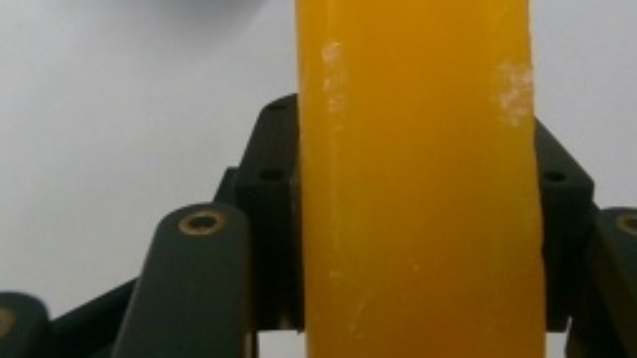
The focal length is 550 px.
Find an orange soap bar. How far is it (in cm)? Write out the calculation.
Location: (424, 273)
Opposite edges: (300, 165), (532, 158)
Size in the image = sqrt((532 - 300)^2 + (165 - 158)^2) = 232 px
Actual size ≈ 3.3 cm
Distance = focal length * actual size / size in the image = 550 * 3.3 / 232 = 7.8 cm
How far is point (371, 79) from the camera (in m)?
0.08
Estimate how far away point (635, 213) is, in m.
0.08
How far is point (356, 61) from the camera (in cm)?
7.7
